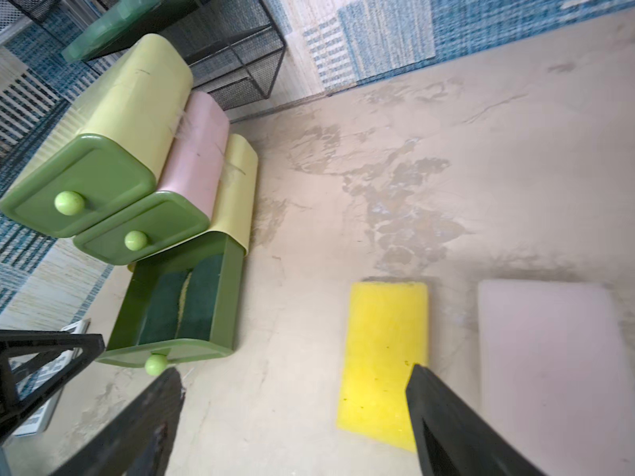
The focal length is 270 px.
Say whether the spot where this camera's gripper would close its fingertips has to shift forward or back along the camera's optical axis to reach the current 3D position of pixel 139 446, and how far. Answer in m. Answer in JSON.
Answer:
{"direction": "back", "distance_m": 0.027}

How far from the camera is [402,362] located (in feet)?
0.72

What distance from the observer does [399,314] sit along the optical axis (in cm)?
23.9

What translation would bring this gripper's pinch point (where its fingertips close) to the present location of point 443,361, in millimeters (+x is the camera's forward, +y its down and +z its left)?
(132, 44, -108)

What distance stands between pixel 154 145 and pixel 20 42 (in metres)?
0.52

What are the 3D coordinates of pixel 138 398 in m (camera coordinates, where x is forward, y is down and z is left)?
(0.074, 0.044, 0.053)

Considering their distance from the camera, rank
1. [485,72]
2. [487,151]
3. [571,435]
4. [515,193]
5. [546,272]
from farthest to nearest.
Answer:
[485,72], [487,151], [515,193], [546,272], [571,435]

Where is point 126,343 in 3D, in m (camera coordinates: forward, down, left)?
(0.366, 0.143, 0.278)

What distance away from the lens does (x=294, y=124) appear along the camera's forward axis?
512mm

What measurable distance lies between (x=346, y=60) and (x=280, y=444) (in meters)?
0.53

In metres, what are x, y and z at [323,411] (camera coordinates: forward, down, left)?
(0.245, 0.146, -0.004)

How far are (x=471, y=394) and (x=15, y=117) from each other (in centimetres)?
80.7

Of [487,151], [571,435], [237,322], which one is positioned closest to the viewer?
[571,435]

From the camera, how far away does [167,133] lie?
28.8 centimetres

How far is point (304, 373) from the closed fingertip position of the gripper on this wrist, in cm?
18.9

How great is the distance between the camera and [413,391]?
3.84 inches

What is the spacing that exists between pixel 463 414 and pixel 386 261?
0.22 meters

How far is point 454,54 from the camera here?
1.409 ft

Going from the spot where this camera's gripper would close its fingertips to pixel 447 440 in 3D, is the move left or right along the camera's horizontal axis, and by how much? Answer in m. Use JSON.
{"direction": "right", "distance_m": 0.044}

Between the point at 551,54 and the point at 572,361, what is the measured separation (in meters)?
0.33

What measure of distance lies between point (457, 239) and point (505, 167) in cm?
9.0

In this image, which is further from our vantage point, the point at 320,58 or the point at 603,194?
the point at 320,58

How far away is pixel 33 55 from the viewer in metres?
0.48

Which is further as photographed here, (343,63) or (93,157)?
(343,63)

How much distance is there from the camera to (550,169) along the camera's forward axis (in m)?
0.27

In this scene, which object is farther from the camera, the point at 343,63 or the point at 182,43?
the point at 182,43

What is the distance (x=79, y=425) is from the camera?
36.5cm
